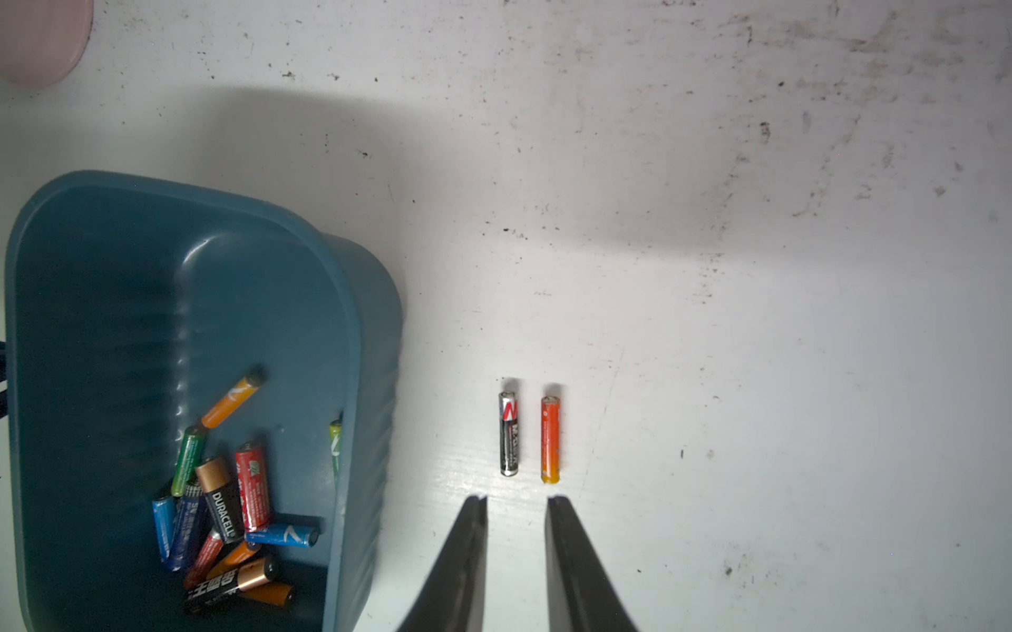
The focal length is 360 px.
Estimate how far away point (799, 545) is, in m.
0.186
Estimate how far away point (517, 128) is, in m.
0.179
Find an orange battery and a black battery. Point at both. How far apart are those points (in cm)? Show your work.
Orange battery: at (550, 441), depth ≈ 18.7 cm
Black battery: at (510, 433), depth ≈ 18.9 cm
Difference in the image plane ≈ 2.1 cm
Depth difference = 18.9 − 18.7 = 0.2 cm
Distance = √(difference in the image plane² + depth difference²) = √(2.1² + 0.2²) = 2.1 cm
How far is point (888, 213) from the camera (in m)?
0.164
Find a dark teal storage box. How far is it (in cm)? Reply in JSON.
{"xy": [108, 275], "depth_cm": 18.1}
